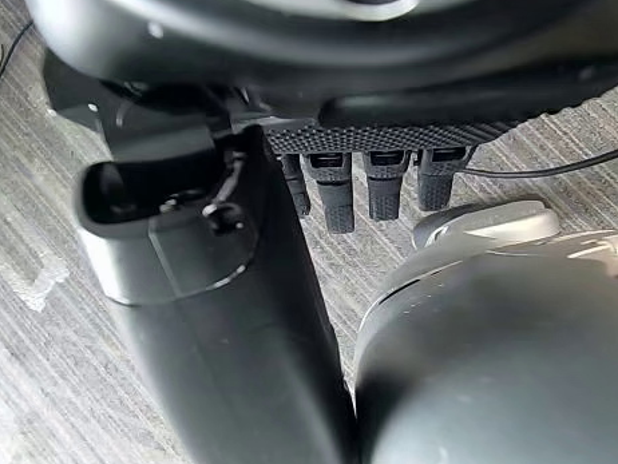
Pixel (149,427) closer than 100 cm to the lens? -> yep
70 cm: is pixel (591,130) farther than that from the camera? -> nope
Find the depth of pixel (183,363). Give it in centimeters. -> The camera is 7.4 cm from pixel (183,363).
